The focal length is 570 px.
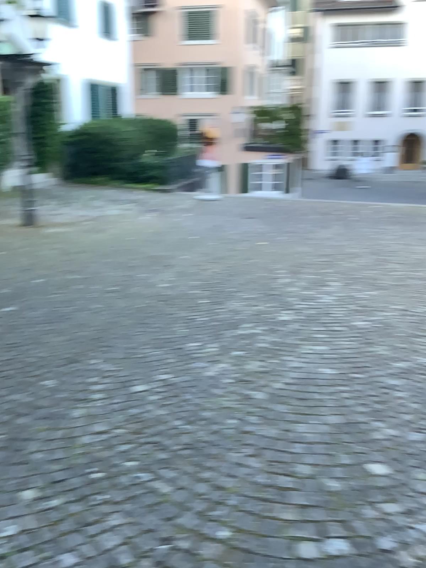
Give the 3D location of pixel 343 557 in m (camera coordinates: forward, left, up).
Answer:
(2.00, -0.44, -0.93)

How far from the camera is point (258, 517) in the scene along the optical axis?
7.18 ft

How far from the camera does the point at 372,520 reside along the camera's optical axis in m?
2.20

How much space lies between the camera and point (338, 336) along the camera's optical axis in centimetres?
450

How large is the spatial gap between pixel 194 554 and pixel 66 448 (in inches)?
36.7

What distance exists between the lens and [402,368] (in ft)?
12.6

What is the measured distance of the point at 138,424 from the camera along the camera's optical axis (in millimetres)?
2920

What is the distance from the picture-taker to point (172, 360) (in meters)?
3.87

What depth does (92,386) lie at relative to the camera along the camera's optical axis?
3.39 m

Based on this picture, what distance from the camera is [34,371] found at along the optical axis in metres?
3.60

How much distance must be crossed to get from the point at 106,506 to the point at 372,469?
1160 millimetres

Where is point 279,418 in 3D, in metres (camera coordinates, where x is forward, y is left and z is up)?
(3.03, -0.35, -0.70)

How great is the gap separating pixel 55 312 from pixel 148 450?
2.52 m

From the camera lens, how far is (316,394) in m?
3.36

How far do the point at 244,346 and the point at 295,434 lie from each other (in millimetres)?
1365

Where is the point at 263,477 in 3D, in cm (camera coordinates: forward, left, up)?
(246, -21, -82)
